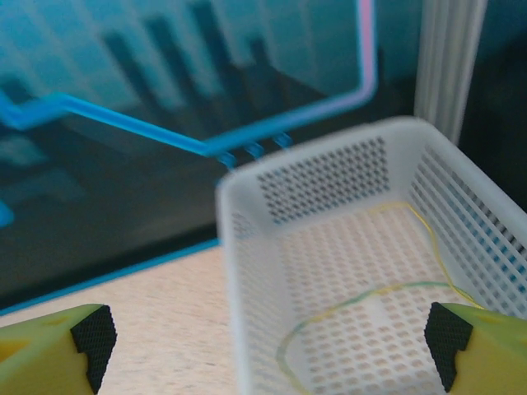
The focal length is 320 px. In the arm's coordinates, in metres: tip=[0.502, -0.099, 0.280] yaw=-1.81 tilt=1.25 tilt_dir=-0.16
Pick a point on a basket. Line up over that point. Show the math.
Basket: at (248, 272)
Where the gripper would land: below the image
Offset right in the image ≈ -0.068 m
Offset up in the image ≈ 0.139 m
Image right, in the arm's axes = (cos(yaw), sin(yaw)) = (cos(-1.81), sin(-1.81)) = (-0.237, -0.972)
Image up, in the arm's axes = (-sin(yaw), cos(yaw)) = (0.972, -0.237)
Move = offset right × image right + offset up × image up = -0.068 × (-0.237, -0.972) + 0.139 × (0.972, -0.237) = (0.151, 0.033) m
Goal = tip + move = (0.502, -0.099) + (0.151, 0.033) = (0.653, -0.066) m
Distance to move = √(0.151² + 0.033²) = 0.155 m
Lined up already (within 0.02 m)? 0.155 ≥ 0.02, so no
